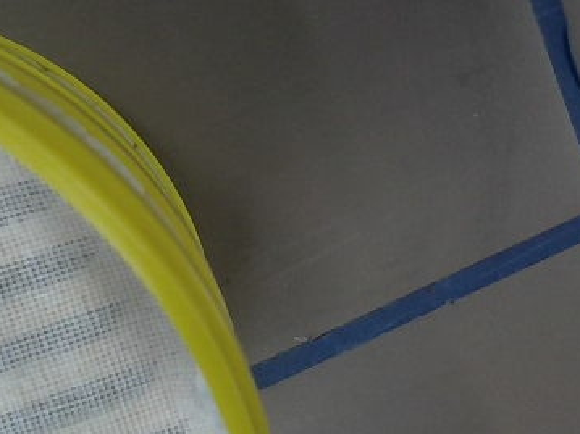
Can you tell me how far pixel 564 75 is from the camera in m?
0.272

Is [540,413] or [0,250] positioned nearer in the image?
[0,250]

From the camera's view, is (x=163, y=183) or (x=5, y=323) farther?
(x=163, y=183)

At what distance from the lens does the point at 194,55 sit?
0.247 m

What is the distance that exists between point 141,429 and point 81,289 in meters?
0.035

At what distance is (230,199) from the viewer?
0.841 ft

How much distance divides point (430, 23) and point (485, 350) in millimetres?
119

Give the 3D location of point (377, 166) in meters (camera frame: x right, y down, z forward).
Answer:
(0.030, -0.017, 0.265)

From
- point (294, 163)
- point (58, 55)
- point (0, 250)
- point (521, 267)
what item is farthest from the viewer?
point (521, 267)

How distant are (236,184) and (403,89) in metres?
0.065

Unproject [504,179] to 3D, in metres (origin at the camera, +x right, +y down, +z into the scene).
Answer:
(0.075, -0.013, 0.274)

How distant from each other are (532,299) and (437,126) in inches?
2.91

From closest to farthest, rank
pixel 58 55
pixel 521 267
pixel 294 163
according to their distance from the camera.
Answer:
1. pixel 58 55
2. pixel 294 163
3. pixel 521 267

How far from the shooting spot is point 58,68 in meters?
0.232

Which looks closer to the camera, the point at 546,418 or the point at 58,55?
the point at 58,55

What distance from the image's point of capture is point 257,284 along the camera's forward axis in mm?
263

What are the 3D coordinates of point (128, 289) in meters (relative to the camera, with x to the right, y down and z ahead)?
(-0.035, 0.016, 0.159)

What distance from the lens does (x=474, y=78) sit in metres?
0.266

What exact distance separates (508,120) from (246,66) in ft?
0.304

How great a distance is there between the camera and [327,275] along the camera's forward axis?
0.267 m

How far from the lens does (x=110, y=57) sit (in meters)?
0.241

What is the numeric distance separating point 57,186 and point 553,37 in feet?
0.670

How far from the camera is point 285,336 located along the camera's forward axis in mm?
268
